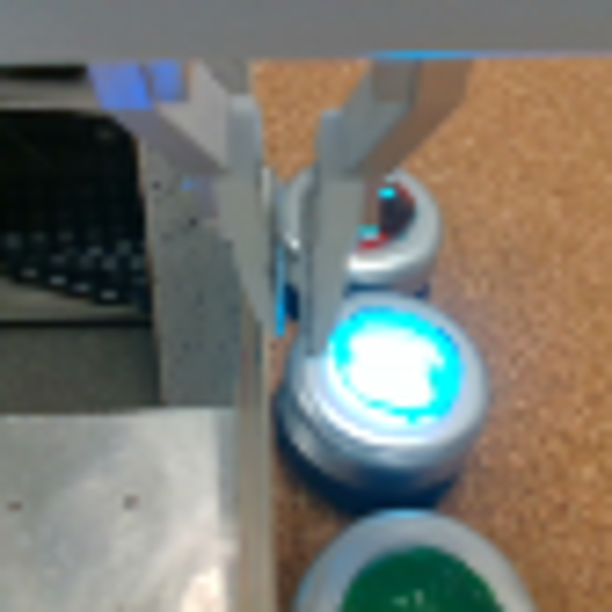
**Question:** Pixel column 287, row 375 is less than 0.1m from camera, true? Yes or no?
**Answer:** No

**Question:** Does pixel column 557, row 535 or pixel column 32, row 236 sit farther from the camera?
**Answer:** It's pixel column 32, row 236.

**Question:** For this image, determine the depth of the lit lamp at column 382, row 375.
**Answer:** The camera is 0.245m from the lit lamp at column 382, row 375.

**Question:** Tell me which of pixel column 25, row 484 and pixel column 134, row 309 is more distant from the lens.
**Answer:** My answer is pixel column 134, row 309.

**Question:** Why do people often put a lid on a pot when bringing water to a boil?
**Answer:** A lid traps heat, so the water boils faster.

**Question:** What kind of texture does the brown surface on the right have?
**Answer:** Speckled and grainy, like cork

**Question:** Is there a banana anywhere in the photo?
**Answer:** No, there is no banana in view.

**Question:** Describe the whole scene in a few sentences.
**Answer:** A two-fingered gripper reaches down from the top of the view over a row of round, silver-rimmed objects on a speckled brown surface. The middle one glows bright white and cyan, the nearest has a green top, and the farthest has some red on it. On the left is a grey metal structure with a dark opening.

